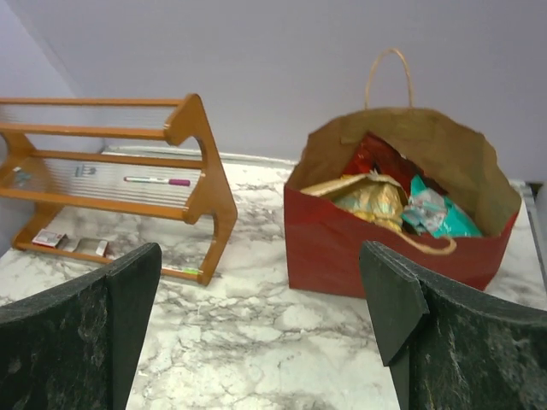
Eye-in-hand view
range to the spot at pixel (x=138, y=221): 79 cm.
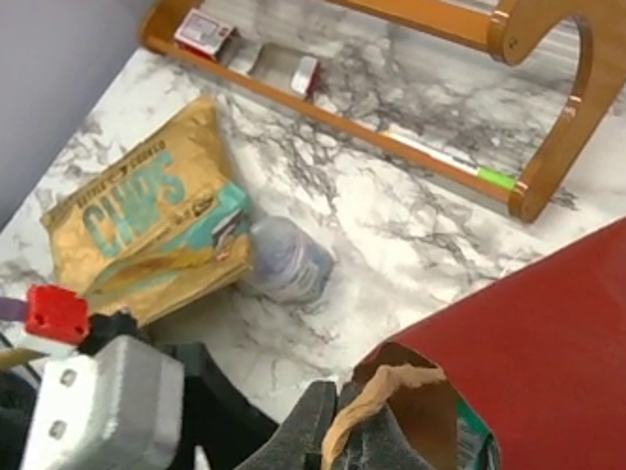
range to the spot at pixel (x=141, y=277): 61 cm.
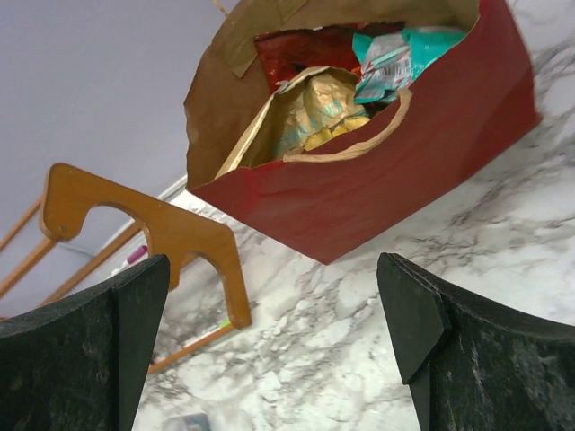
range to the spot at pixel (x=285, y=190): 29 cm.
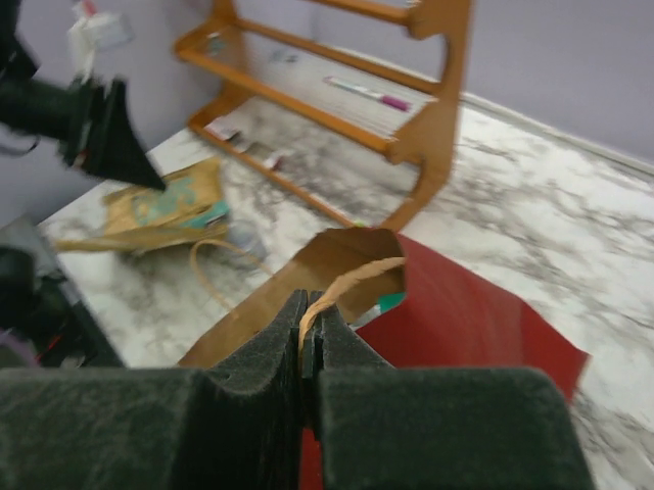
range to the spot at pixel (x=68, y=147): 38 cm.
